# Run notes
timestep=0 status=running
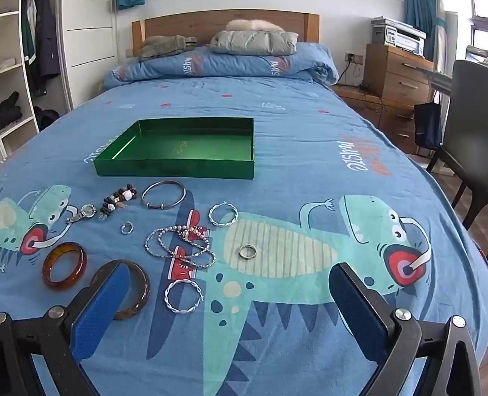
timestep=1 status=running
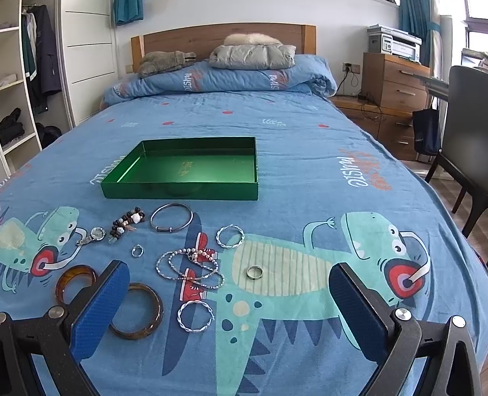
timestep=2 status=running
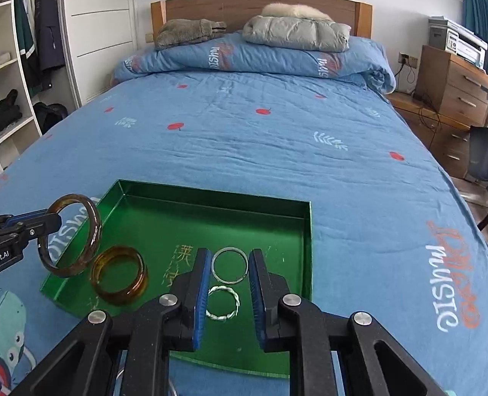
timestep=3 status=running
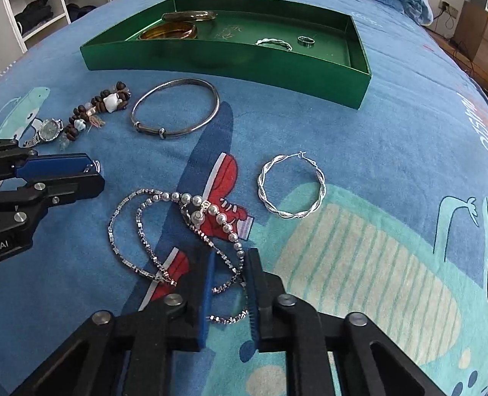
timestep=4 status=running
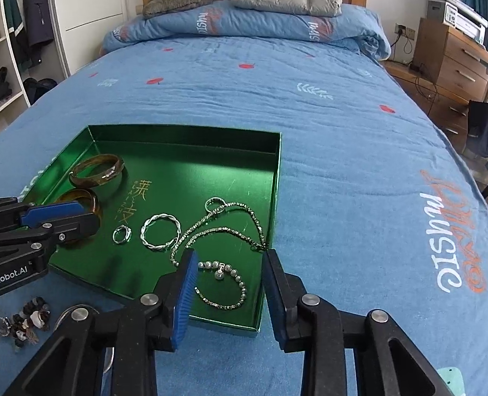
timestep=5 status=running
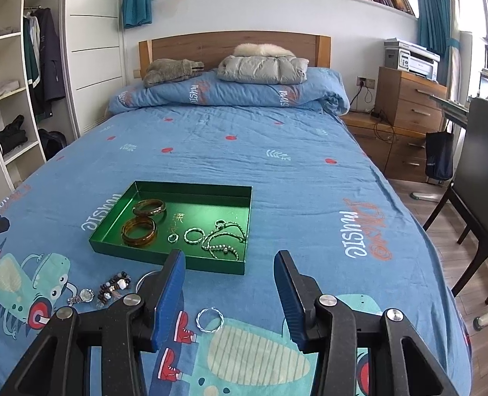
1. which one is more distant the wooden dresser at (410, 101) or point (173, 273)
The wooden dresser at (410, 101)
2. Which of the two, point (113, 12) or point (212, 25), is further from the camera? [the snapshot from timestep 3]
Point (113, 12)
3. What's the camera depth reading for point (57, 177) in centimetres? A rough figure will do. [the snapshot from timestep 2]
41 centimeters
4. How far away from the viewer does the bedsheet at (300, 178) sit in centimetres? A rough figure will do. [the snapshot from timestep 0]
39 centimeters
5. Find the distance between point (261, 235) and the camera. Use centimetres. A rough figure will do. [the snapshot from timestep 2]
30 centimeters
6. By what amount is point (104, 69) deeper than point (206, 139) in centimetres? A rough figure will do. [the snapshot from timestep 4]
38 centimeters
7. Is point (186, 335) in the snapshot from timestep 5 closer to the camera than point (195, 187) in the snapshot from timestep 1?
Yes
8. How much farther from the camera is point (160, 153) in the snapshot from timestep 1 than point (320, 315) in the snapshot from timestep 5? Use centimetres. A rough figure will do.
49 centimeters
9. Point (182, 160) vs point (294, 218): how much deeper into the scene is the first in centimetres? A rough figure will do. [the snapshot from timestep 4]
5 centimeters
